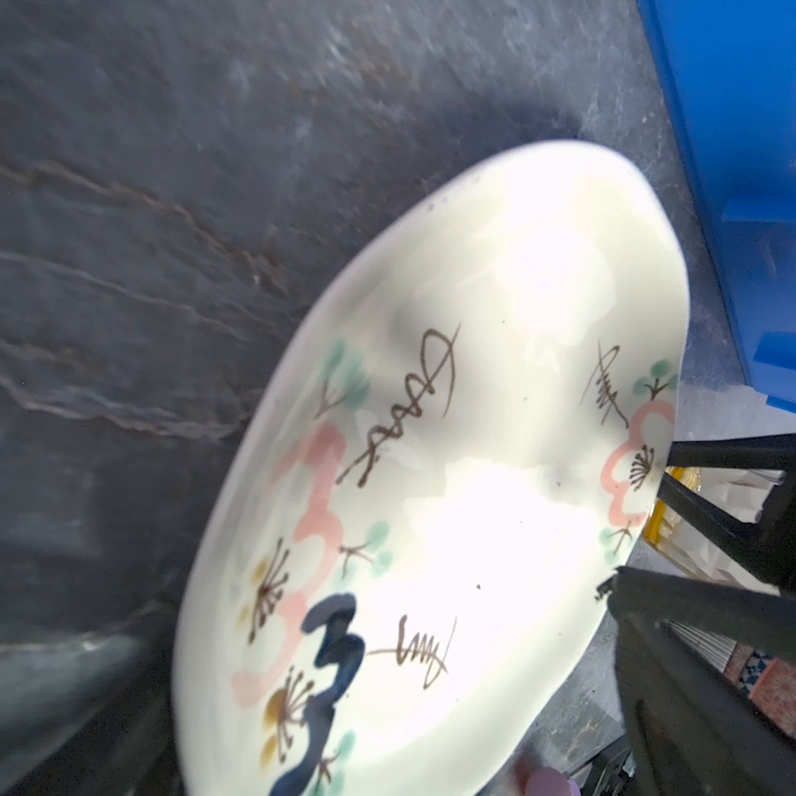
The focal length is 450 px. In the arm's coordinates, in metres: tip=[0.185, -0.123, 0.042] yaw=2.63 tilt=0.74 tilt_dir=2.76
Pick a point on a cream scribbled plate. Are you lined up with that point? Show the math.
Cream scribbled plate: at (436, 499)
Going straight down, the gripper lands at: (344, 585)
Error right in the image ~ 0.032 m
Error up in the image ~ 0.009 m
Image right, in the arm's axes = (cos(yaw), sin(yaw)) = (cos(2.63), sin(2.63)) = (-0.872, 0.490)
Image up, in the arm's axes = (-sin(yaw), cos(yaw)) = (-0.490, -0.872)
Move = error right * image right + error up * image up = 0.032 * (-0.872, 0.490) + 0.009 * (-0.490, -0.872) = (-0.032, 0.008) m
New position = tip + move = (0.185, -0.123) + (-0.032, 0.008) = (0.153, -0.115) m
Length of the move = sqrt((-0.032)**2 + 0.008**2) = 0.033 m
Lined up (within 0.02 m)? 0.033 >= 0.02, so no
